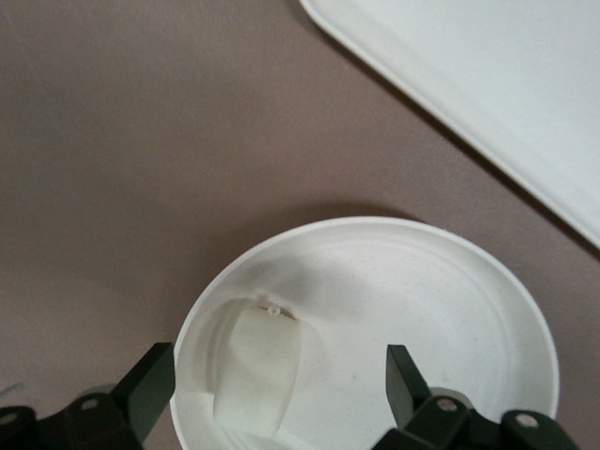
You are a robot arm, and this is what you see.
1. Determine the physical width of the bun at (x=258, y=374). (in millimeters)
About 36 mm.
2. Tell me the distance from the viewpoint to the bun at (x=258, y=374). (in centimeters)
Approximately 17.3 cm.
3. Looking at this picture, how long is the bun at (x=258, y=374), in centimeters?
5.7 cm.
